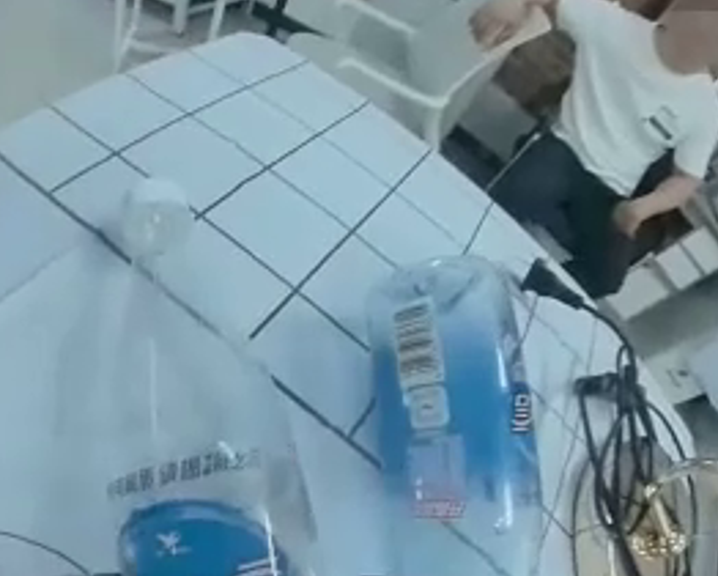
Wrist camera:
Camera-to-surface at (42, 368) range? 0.132m
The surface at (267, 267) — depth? 0.223m
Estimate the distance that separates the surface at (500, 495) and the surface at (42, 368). 0.189m
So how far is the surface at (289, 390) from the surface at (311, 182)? 0.145m
